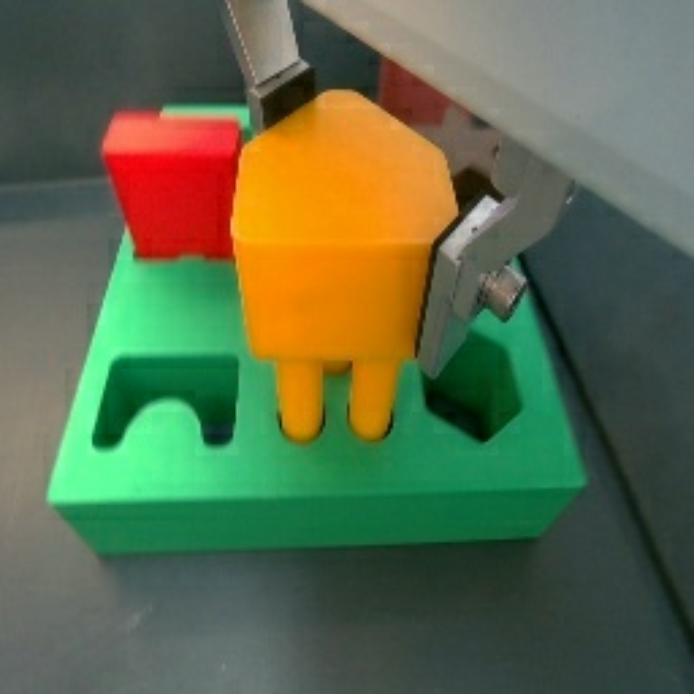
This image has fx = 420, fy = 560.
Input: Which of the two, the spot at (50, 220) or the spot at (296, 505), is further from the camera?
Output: The spot at (50, 220)
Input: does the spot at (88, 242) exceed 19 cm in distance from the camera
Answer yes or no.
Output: Yes
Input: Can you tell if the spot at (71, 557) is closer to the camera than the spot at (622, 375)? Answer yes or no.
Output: Yes
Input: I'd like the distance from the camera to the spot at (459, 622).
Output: ~20.2 cm
